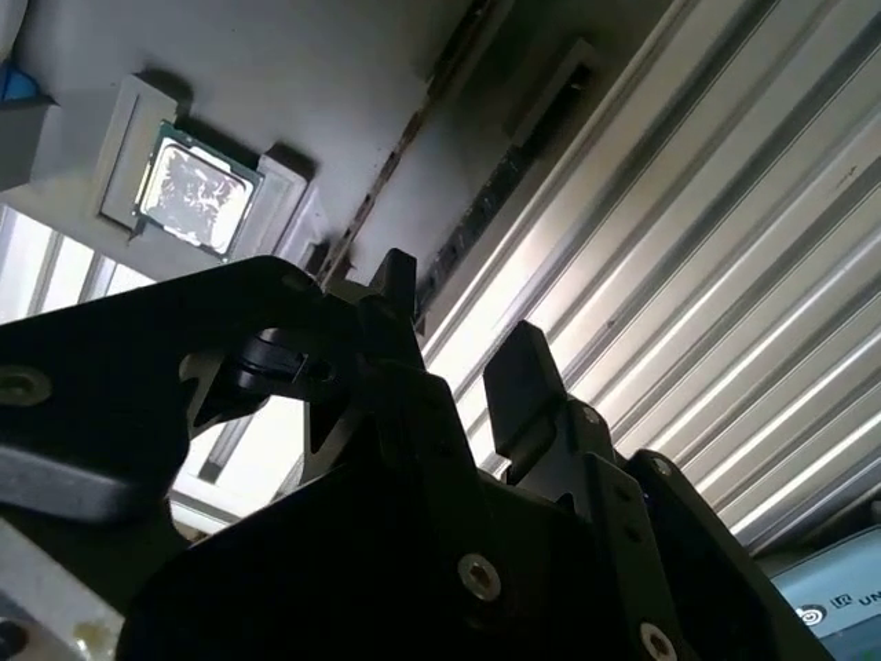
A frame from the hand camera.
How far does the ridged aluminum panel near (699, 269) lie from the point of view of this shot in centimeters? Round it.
22
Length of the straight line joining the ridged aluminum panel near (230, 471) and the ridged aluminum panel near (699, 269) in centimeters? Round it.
24
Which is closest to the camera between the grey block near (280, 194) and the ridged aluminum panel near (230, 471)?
grey block
